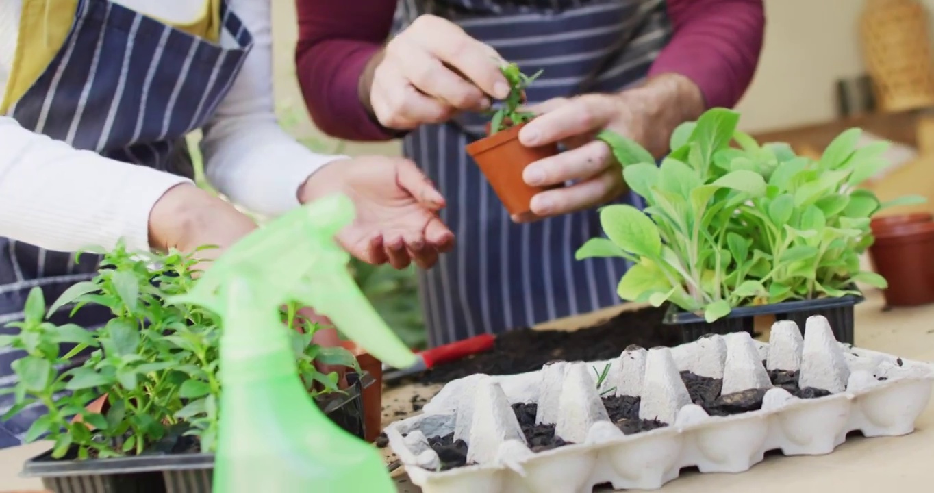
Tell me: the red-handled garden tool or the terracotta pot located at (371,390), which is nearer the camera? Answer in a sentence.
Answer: Comparing the red-handled garden tool and the terracotta pot located at (371,390), the smaller distance from the camera belongs to the terracotta pot.
